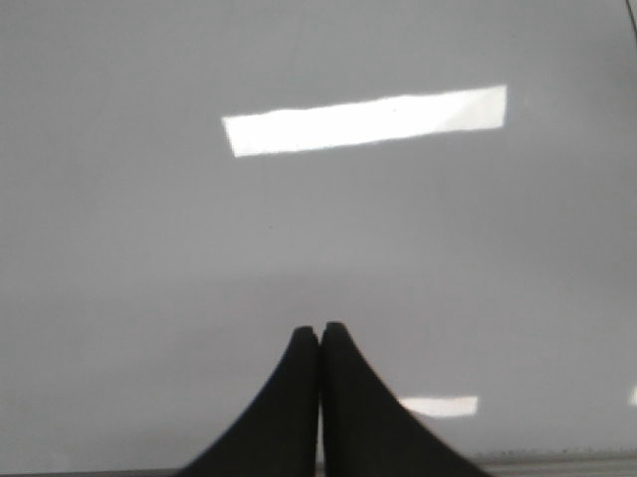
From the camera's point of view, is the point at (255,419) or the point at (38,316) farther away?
point at (38,316)
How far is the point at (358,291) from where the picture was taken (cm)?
21
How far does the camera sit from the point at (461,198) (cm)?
21
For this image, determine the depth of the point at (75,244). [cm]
22
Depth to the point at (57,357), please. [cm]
20
